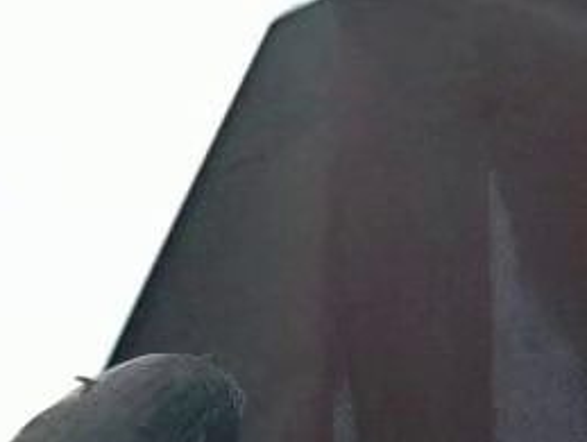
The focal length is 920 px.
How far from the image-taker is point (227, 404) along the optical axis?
0.10 metres

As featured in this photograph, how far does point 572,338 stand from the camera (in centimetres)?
15.5

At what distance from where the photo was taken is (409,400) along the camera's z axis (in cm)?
15.5

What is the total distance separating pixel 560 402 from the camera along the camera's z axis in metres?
0.14

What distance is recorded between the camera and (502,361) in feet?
0.51

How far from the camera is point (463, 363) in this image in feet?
0.52
